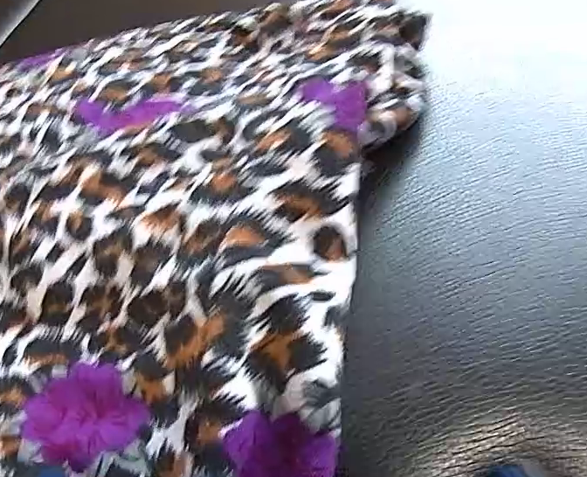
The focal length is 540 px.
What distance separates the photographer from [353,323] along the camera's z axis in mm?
137

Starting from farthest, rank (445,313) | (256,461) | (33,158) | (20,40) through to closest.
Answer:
(20,40)
(33,158)
(445,313)
(256,461)

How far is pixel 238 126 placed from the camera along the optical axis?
168 mm

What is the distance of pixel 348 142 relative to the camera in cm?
15.3

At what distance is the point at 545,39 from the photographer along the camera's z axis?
21.5 centimetres

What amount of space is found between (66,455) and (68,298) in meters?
0.046

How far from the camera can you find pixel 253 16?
226 mm

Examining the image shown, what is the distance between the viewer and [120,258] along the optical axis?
0.453 ft

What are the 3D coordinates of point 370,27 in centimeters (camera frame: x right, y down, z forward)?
(3.1, -8.5, 20.3)

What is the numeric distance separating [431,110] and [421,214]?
0.172 ft

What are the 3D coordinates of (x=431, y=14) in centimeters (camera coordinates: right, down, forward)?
(6.7, -11.0, 23.9)

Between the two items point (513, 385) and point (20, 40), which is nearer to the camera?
point (513, 385)

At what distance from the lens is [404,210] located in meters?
0.159

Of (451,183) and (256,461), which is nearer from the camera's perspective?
(256,461)

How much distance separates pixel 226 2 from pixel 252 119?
15.0 cm

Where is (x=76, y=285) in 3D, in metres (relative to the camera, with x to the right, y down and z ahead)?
(-0.060, 0.012, 0.139)

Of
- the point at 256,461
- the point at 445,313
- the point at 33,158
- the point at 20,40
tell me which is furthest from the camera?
the point at 20,40

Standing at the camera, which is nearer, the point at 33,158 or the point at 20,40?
the point at 33,158

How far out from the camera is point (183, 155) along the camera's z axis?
161 mm

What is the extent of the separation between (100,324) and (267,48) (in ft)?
0.439

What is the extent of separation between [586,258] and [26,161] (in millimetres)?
188

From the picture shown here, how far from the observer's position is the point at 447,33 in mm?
225
